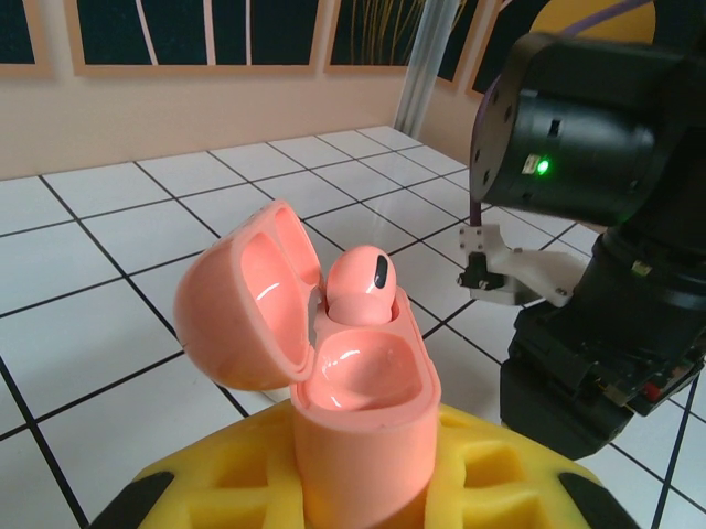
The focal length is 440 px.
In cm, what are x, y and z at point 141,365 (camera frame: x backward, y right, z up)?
(-30.0, -14.5, -6.8)

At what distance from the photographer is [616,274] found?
0.199m

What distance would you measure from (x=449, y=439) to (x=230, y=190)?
49.4 centimetres

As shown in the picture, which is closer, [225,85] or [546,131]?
[546,131]

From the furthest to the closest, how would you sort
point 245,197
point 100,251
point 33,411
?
point 245,197
point 100,251
point 33,411

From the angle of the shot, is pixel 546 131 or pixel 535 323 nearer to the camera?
pixel 546 131

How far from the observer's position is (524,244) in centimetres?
57.2

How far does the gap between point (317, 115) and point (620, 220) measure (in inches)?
23.89

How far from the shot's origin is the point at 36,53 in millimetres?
406

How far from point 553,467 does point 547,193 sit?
0.420 feet

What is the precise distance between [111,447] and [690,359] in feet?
1.035

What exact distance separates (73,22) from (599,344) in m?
0.512

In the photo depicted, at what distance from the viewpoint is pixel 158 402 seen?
0.280m

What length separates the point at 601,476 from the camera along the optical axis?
306 millimetres

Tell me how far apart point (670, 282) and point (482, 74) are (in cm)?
68.3

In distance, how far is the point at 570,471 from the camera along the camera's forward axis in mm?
63

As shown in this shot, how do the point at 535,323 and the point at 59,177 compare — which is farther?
the point at 59,177

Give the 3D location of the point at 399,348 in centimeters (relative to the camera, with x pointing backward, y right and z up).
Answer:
(-7.4, 0.8, -1.4)

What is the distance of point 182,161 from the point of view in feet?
1.812

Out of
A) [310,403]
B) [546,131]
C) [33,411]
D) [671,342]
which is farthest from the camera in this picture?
[33,411]

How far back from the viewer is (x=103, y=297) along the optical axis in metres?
0.342

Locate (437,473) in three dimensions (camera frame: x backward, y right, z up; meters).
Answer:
(-0.062, 0.012, -0.030)

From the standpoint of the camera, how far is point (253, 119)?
2.045 ft
